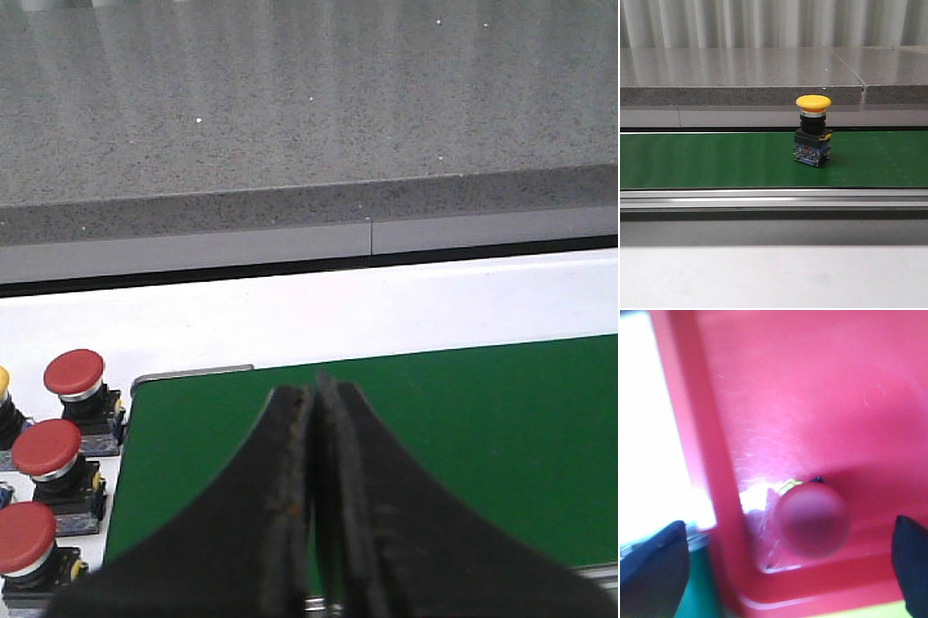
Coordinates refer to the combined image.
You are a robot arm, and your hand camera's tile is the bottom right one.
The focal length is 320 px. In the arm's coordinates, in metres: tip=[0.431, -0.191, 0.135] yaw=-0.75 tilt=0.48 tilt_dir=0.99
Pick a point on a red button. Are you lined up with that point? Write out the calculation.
Red button: pixel (812, 520)
Spot straight below the gripper: (803, 530)
Error right in the picture ≈ 0.005 m
Error up in the picture ≈ 0.005 m
Picture right, in the arm's axes = (cos(yaw), sin(yaw)) = (cos(-0.75), sin(-0.75)) = (0.732, -0.682)
Picture up, in the arm's axes = (-sin(yaw), cos(yaw)) = (0.682, 0.732)
Move = error right * picture right + error up * picture up = 0.005 * (0.732, -0.682) + 0.005 * (0.682, 0.732) = (0.007, 0.000) m
Goal = tip + move = (0.431, -0.191) + (0.007, 0.000) = (0.438, -0.191) m
Length of the move = sqrt(0.007^2 + 0.000^2) = 0.007 m
Lined up (within 0.02 m)? 0.007 < 0.02, so yes
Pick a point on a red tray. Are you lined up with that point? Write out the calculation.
Red tray: pixel (842, 393)
Spot straight below the gripper: (803, 530)
Error right in the picture ≈ 0.027 m
Error up in the picture ≈ 0.088 m
Picture right, in the arm's axes = (cos(yaw), sin(yaw)) = (cos(-0.75), sin(-0.75)) = (0.732, -0.682)
Picture up, in the arm's axes = (-sin(yaw), cos(yaw)) = (0.682, 0.732)
Move = error right * picture right + error up * picture up = 0.027 * (0.732, -0.682) + 0.088 * (0.682, 0.732) = (0.080, 0.046) m
Goal = tip + move = (0.431, -0.191) + (0.080, 0.046) = (0.511, -0.145) m
Length of the move = sqrt(0.080^2 + 0.046^2) = 0.092 m
Lined up (within 0.02 m)? 0.092 >= 0.02, so no
